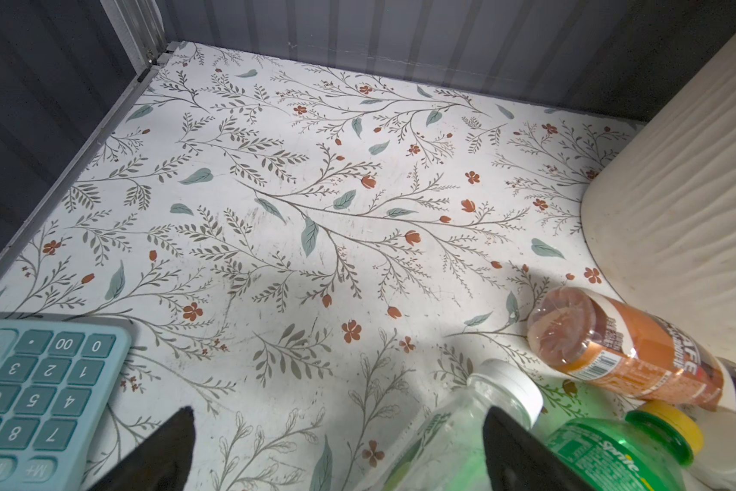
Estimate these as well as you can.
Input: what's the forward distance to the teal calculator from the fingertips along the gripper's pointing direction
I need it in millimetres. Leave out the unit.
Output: 74
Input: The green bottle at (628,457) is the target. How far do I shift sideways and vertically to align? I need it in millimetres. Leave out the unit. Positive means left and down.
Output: [-157, 70]
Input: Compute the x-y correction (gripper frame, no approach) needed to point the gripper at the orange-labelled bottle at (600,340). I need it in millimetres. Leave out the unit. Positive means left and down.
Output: [-164, 35]
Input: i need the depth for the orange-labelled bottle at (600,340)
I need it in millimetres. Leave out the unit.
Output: 179
